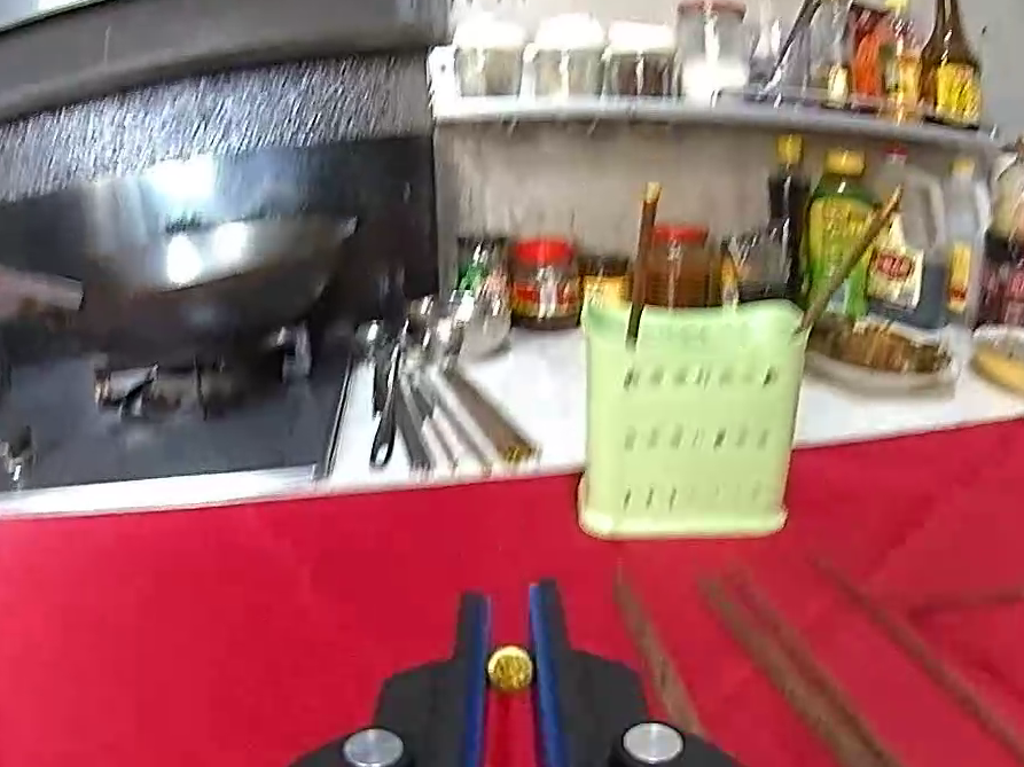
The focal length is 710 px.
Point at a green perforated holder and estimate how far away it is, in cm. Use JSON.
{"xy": [689, 416], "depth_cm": 42.2}
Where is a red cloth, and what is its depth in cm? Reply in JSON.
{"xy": [78, 659], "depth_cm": 34.5}
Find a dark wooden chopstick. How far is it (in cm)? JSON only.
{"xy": [881, 618], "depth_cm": 35.6}
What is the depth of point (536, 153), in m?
0.854
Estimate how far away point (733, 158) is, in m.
0.880
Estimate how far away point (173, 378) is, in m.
0.646
